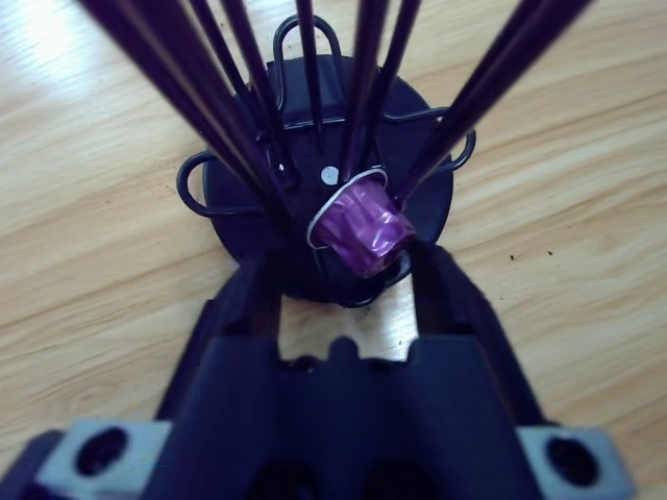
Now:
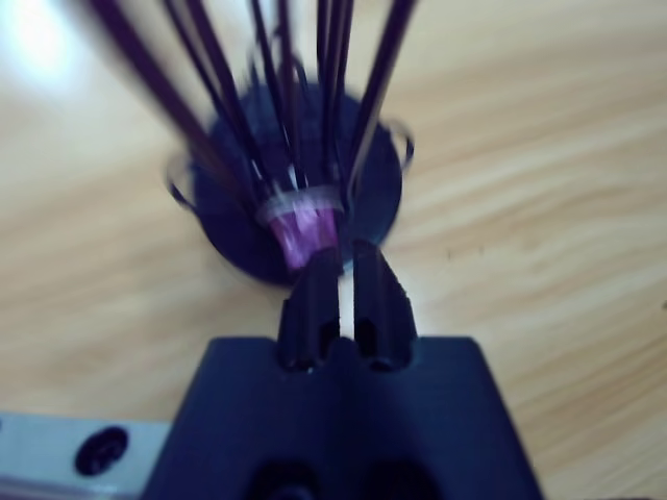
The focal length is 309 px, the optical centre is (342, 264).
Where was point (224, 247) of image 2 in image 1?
[246, 259]
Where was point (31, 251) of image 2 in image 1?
[26, 271]
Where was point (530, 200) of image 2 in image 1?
[606, 189]
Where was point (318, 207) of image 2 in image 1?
moved
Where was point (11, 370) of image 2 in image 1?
[13, 407]
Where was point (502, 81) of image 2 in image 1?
[566, 48]
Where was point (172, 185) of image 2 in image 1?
[182, 188]
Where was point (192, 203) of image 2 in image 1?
[206, 208]
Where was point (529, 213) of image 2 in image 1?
[605, 204]
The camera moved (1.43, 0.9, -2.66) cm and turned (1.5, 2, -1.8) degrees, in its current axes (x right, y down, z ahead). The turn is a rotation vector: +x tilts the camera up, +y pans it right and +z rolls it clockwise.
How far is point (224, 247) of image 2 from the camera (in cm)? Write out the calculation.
In image 1: (246, 259)
Lens distortion: small
Without the rotation = (246, 259) rotated by (-1.5, -2, 1.8) degrees = (234, 264)
Parallax in y = 264 - 247 = 17 px
Pixels from centre = 264 - 264 = 0 px
Depth = (focal length * move down - pixels from centre * move ahead) / parallax = (309 * 0.9 - 0 * (-2.66)) / 17 = (278.1 - 0) / 17 = 278.1 / 17 = 16.4 cm
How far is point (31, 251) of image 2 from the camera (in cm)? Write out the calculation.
In image 1: (26, 271)
Lens distortion: too large to triangulate
Depth ≈ 15.7 cm
